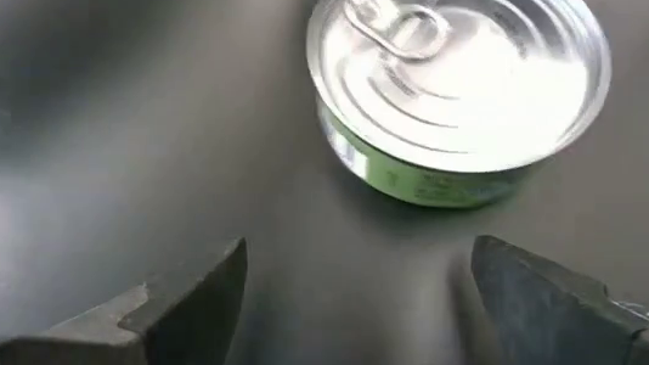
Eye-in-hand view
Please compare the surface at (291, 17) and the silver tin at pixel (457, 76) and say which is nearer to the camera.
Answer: silver tin at pixel (457, 76)
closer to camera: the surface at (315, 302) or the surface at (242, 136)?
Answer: surface at (315, 302)
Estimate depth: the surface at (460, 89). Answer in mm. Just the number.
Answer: 111
